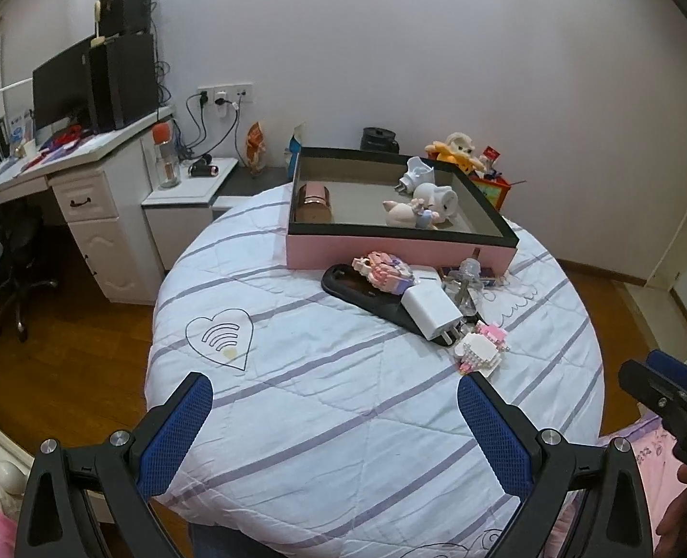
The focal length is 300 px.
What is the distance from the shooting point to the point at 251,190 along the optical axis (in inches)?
42.00

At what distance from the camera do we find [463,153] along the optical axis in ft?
3.141

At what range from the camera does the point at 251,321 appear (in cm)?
26.5

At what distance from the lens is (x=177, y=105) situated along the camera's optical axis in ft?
3.267

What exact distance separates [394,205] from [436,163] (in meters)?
0.200

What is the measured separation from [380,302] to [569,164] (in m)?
1.609

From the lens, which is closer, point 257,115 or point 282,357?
point 282,357

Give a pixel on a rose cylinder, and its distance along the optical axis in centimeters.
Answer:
(313, 203), 34.4 centimeters

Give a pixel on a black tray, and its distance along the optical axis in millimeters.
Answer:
(359,292), 297 millimeters

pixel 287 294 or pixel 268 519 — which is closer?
pixel 268 519

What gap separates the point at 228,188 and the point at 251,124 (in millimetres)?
316

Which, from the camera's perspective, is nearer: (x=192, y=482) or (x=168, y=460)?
(x=168, y=460)

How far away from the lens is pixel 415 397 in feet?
0.752

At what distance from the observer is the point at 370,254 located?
303 millimetres

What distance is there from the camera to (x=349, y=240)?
12.15 inches

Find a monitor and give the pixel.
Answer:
[80, 93]

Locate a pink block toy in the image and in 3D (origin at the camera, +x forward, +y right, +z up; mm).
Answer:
(385, 271), at (283, 40, 8)

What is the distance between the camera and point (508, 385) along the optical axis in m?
0.240

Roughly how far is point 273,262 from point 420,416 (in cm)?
22.3

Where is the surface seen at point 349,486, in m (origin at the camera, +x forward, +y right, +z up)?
(0.172, 0.006, -0.145)

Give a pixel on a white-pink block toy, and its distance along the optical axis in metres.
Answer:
(482, 350), 0.242 metres

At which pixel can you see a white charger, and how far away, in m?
(430, 309), 0.264 m

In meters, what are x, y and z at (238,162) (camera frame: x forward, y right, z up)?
(1.207, -0.471, 0.530)
